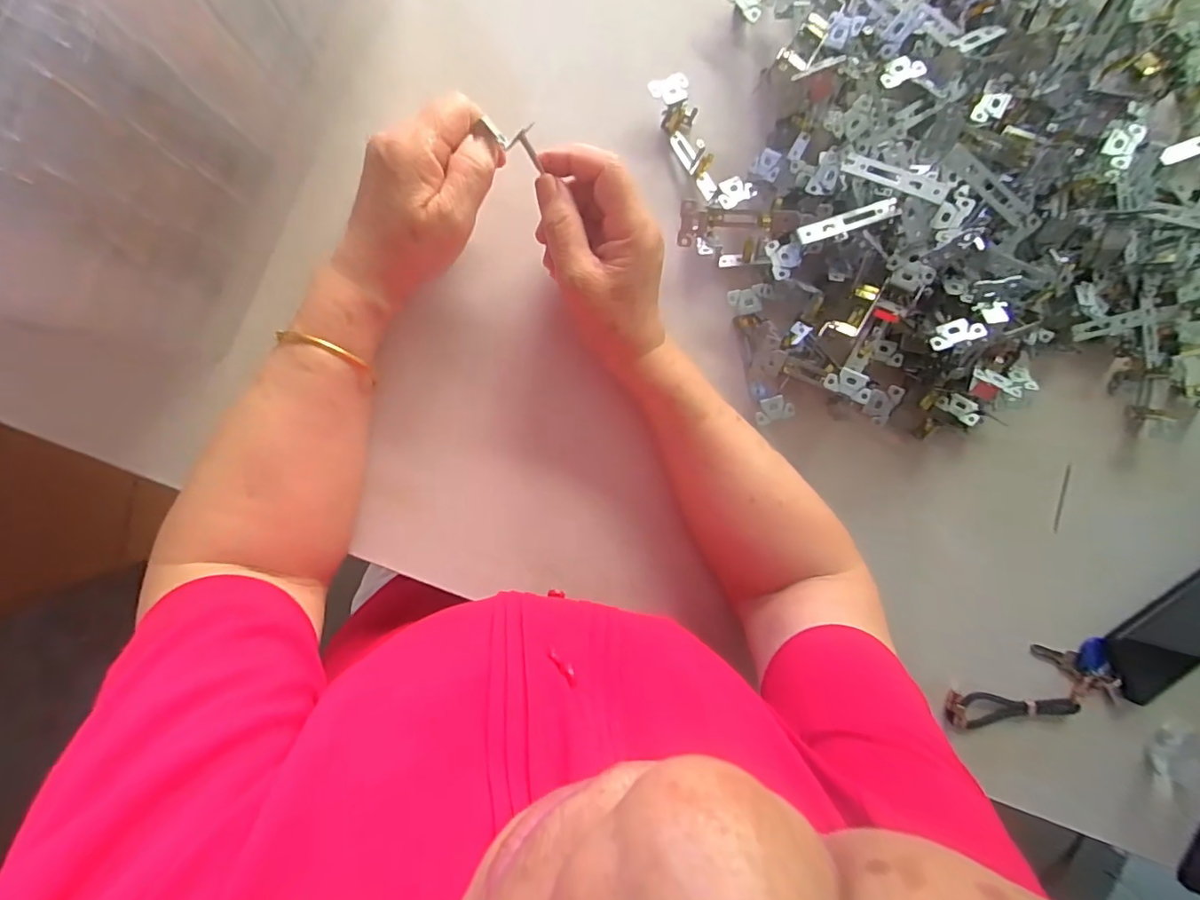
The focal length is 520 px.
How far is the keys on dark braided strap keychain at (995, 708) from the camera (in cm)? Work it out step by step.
Opposite edges: (943, 705), (1118, 677)
Real span ≈ 16.3 cm
Span in the image = √((1118 - 943)² + (705 - 677)²) = 177 px
Distance from the camera = focal length × real span / span in the image = 520 × 16.3 / 177 = 47.9 cm
